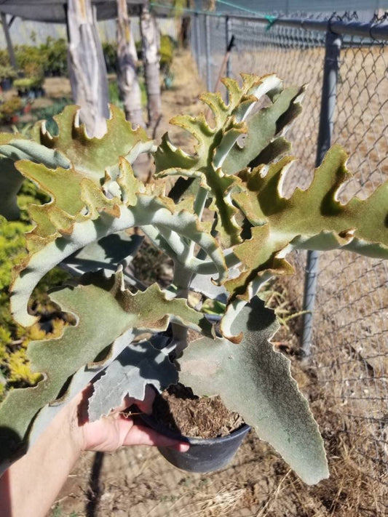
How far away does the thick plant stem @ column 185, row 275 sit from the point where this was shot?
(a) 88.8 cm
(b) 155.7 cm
a
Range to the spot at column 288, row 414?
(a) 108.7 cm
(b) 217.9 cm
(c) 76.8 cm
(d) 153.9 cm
c
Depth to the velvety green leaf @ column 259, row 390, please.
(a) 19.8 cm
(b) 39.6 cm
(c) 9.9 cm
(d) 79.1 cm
d
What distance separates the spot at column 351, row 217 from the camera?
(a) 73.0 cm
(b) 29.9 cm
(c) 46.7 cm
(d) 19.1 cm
a
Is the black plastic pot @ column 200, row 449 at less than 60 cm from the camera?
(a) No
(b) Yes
a
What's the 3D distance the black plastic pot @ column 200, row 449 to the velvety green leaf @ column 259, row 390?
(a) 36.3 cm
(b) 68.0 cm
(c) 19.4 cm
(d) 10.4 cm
a
